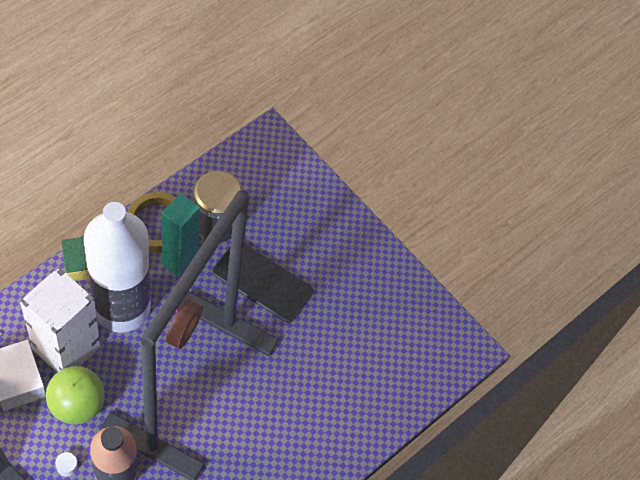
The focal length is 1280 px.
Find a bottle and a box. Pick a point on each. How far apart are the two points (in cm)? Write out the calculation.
Bottle: pixel (114, 454), depth ≈ 173.6 cm
Box: pixel (180, 234), depth ≈ 187.5 cm
Offset in the image plane ≈ 30.7 cm
Depth offset = 187.5 - 173.6 = 13.9 cm
Total distance = sqrt(offset in the image plane^2 + depth offset^2) = sqrt(30.7^2 + 13.9^2) = 33.7 cm
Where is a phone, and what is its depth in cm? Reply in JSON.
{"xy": [267, 284], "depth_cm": 201.2}
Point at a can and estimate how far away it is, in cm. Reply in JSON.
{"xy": [214, 199], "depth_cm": 195.5}
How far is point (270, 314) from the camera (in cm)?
199.9
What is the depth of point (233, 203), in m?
1.60
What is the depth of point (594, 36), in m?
3.28
